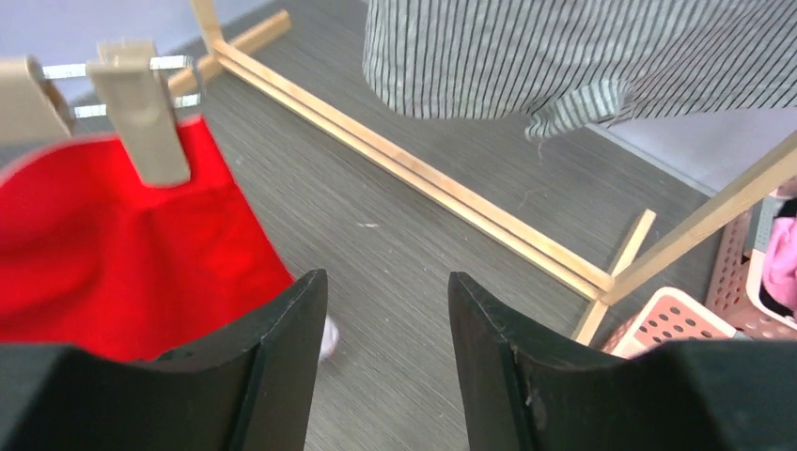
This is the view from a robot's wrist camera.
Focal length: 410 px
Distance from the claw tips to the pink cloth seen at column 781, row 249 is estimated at 44.7 cm.
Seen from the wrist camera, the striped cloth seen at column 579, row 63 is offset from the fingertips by 11.8 cm to the right.
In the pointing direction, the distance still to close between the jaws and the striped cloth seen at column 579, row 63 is 15.7 cm.
